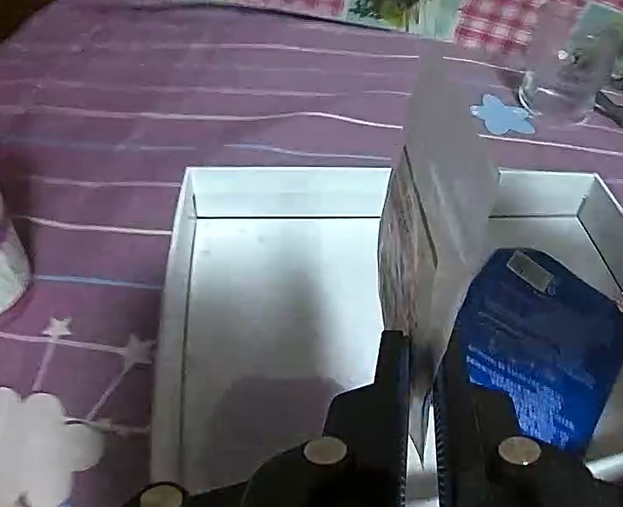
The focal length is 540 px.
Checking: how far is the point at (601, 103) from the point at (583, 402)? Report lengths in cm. 33.6cm
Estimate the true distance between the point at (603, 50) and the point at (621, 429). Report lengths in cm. 31.4cm
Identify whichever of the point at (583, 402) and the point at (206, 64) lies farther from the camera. the point at (206, 64)
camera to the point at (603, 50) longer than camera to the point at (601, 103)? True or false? false
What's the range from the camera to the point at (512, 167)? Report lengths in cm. 38.3cm
